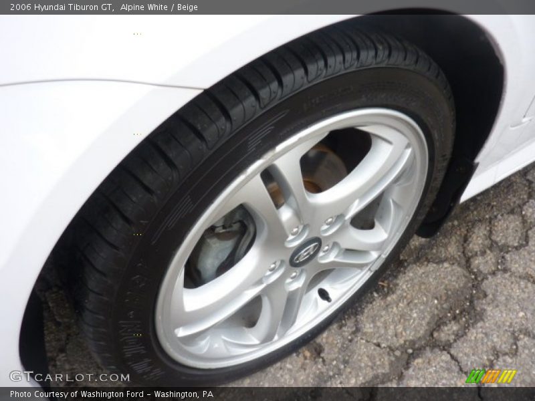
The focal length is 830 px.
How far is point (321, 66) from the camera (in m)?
1.066
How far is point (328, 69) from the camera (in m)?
1.072
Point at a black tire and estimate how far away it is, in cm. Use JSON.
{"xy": [215, 162], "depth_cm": 104.9}
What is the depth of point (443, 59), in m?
1.276
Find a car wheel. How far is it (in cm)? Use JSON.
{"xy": [261, 207], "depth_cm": 115.0}
